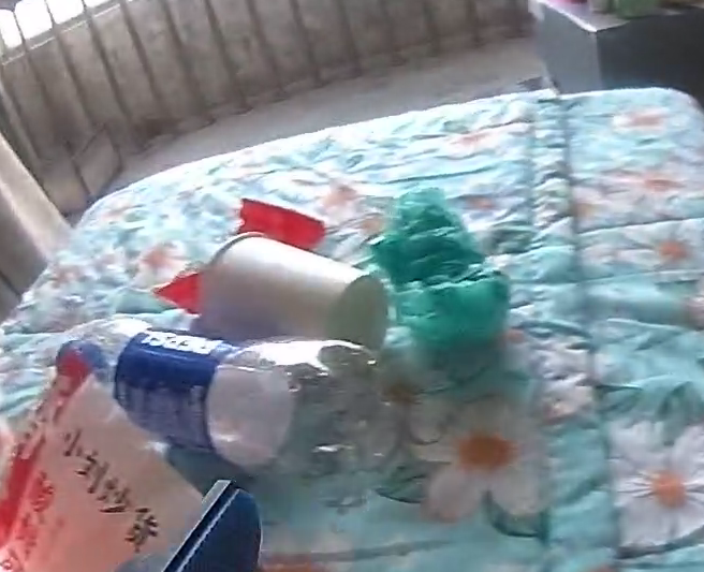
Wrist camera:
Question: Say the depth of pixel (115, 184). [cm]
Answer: About 231.8 centimetres from the camera.

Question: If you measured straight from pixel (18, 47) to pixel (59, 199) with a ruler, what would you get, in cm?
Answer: They're about 72.7 centimetres apart.

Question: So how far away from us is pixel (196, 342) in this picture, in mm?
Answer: It's roughly 318 millimetres from the lens.

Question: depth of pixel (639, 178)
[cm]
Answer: Roughly 42.1 centimetres.

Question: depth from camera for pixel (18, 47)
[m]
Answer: Estimated at 2.265 metres.

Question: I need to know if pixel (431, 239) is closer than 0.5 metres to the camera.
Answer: yes

